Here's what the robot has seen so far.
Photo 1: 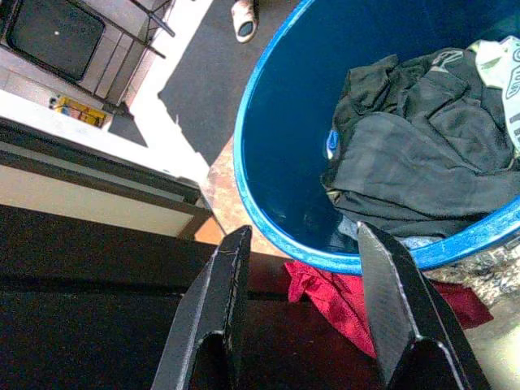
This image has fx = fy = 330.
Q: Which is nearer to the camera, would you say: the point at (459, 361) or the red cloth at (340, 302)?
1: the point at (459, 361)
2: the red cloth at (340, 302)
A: 1
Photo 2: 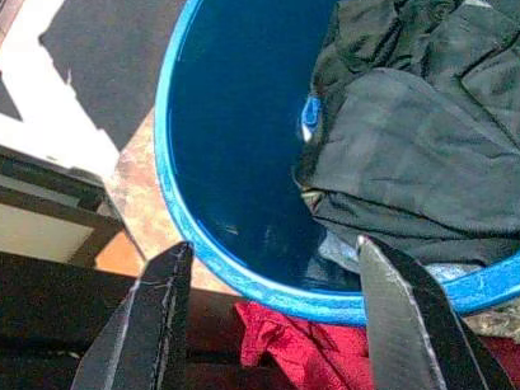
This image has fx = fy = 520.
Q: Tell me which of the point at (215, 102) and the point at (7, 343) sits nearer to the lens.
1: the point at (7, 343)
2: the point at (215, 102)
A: 1
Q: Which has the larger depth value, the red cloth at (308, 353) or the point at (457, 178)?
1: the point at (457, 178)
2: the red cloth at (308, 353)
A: 2
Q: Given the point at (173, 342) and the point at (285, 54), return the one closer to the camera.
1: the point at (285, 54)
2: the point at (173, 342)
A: 2
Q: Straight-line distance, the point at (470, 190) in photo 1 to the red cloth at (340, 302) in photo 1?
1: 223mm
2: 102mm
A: 1
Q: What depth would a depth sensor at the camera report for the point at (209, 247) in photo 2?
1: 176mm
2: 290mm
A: 2
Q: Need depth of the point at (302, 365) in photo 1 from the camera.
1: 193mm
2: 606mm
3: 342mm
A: 3
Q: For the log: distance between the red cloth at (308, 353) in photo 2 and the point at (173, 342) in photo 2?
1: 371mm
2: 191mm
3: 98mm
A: 1
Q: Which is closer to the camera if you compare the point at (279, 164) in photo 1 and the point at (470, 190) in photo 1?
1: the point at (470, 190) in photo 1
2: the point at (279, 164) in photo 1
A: 1
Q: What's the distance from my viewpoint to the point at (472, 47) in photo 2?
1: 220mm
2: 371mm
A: 2
